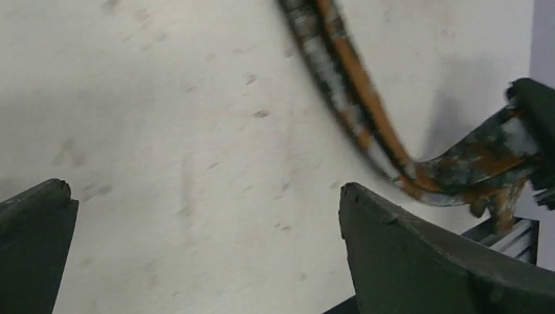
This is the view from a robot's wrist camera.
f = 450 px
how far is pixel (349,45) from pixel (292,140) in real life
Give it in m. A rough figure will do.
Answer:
~0.08 m.
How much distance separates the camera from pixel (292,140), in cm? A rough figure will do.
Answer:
~30 cm.
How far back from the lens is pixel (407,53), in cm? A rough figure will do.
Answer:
~40 cm.
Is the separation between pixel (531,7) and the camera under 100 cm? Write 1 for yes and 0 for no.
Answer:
1
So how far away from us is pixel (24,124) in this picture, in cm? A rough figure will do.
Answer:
~18 cm.
